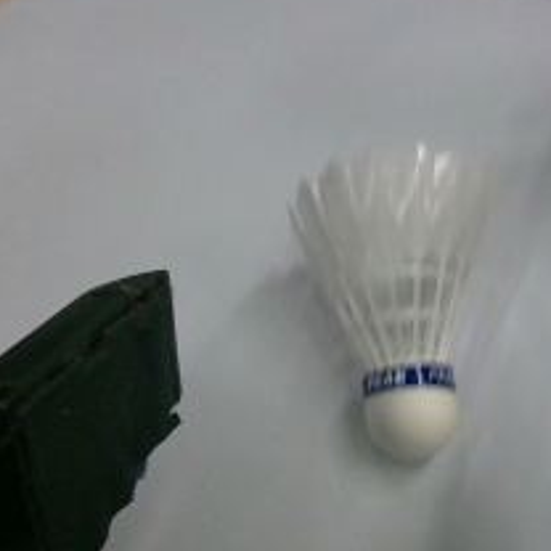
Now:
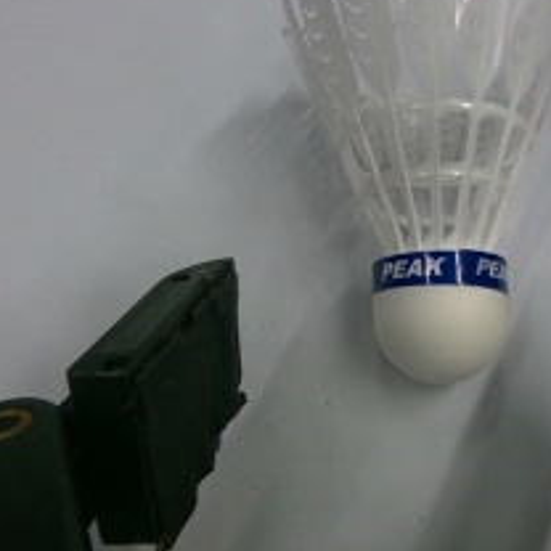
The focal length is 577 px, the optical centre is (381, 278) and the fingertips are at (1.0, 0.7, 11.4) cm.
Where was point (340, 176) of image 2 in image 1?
[335, 322]
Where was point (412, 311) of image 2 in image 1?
[390, 406]
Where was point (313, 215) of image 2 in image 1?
[319, 352]
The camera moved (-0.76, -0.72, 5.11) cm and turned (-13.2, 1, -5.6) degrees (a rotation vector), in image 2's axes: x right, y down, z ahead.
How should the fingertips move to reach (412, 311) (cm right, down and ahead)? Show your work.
Same point in image 1: (390, 406)
Lens distortion: small
Without the rotation = (390, 406) rotated by (13.2, -1, 5.6) degrees = (374, 271)
Shift in y = 271 - 311 = -40 px
Pixels from centre = 271 - 278 = -7 px
Depth = (focal length · move down - pixels from centre · move ahead) / shift = (577 · (-0.72) - (-7) · 5.11) / (-40) = (-415.44 - (-35.77)) / (-40) = -379.67 / (-40) = 9.5 cm
Right of the camera = (x - centre x) · depth / focal length = (412 - 381) · 9.5 / 577 = 0.5 cm
Down from the camera = (y - centre y) · depth / focal length = (311 - 278) · 9.5 / 577 = 0.5 cm
From the fingertips = (right, down, depth) - fingertips = (0.5, 0.5, 9.5) - (1.0, 0.7, 11.4) = (-0.5, -0.2, -1.9) cm
If I closed now, would that point be between the fingertips? yes
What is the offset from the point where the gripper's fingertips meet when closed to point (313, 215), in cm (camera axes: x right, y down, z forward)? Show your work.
Same point in image 1: (319, 352)
Lens distortion: small
Without the rotation = (319, 352) rotated by (13.2, -1, 5.6) degrees = (308, 212)
Shift in x = 308 - 313 = -5 px, too small to triangulate
Estimated depth ≈ 13.4 cm
Right of the camera = (x - centre x) · depth / focal length = (313 - 381) · 13.4 / 577 = -1.6 cm
Down from the camera = (y - centre y) · depth / focal length = (215 - 278) · 13.4 / 577 = -1.5 cm
From the fingertips = (right, down, depth) - fingertips = (-1.6, -1.5, 13.4) - (1.0, 0.7, 11.4) = (-2.6, -2.2, 2.0) cm
If I closed now, would that point be between the fingertips? no
